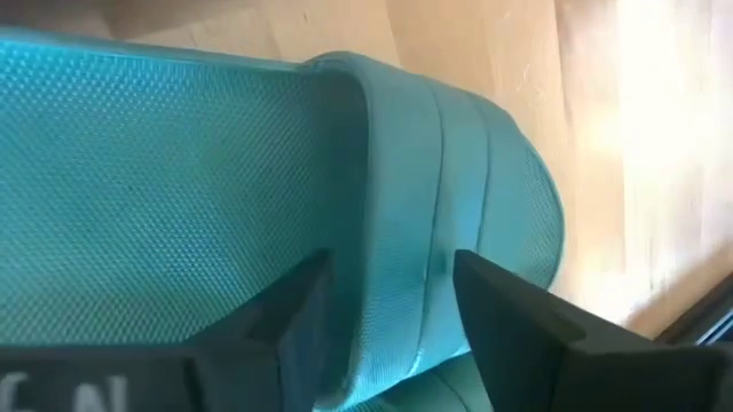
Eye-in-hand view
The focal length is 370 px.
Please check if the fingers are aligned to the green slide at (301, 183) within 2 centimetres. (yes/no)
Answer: No
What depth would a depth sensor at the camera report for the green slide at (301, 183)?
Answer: 10.2 centimetres
